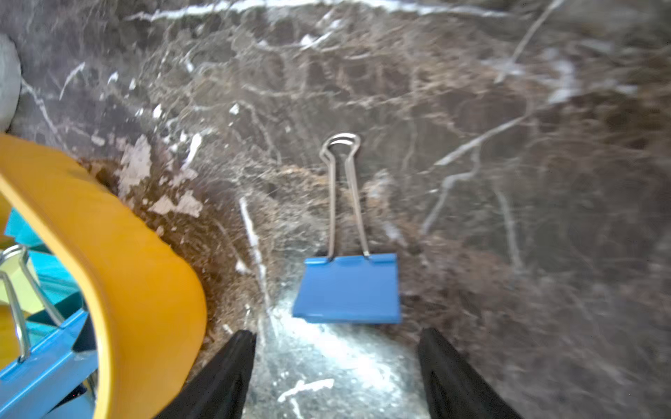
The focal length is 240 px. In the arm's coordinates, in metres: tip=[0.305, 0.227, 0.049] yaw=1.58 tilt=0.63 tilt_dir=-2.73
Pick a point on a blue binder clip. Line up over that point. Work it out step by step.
Blue binder clip: pixel (347, 288)
Going straight down, the gripper lands at: (352, 315)
Error right in the image ≈ 0.001 m
Error up in the image ≈ 0.017 m
Image right, in the arm's axes = (cos(yaw), sin(yaw)) = (cos(1.58), sin(1.58)) = (-0.009, 1.000)
Image up, in the arm's axes = (-sin(yaw), cos(yaw)) = (-1.000, -0.009)
Move = error right · image right + error up · image up = 0.001 · (-0.009, 1.000) + 0.017 · (-1.000, -0.009) = (-0.017, 0.001) m
New position = tip + move = (0.305, 0.227) + (-0.017, 0.001) = (0.288, 0.228) m
Distance to move = √((-0.017)² + 0.001²) = 0.017 m
Lined up before moving (within 0.02 m)? 0.017 < 0.02, so yes
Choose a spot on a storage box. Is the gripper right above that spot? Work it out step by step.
Storage box: pixel (145, 275)
Going straight down, the gripper lands at: (352, 315)
Error right in the image ≈ -0.101 m
Error up in the image ≈ 0.021 m
Image right, in the arm's axes = (cos(yaw), sin(yaw)) = (cos(1.58), sin(1.58)) = (-0.009, 1.000)
Image up, in the arm's axes = (-sin(yaw), cos(yaw)) = (-1.000, -0.009)
Move = error right · image right + error up · image up = -0.101 · (-0.009, 1.000) + 0.021 · (-1.000, -0.009) = (-0.020, -0.101) m
New position = tip + move = (0.305, 0.227) + (-0.020, -0.101) = (0.285, 0.126) m
Distance to move = √((-0.020)² + (-0.101)²) = 0.103 m
Lined up (within 0.02 m)? 0.103 ≥ 0.02, so no
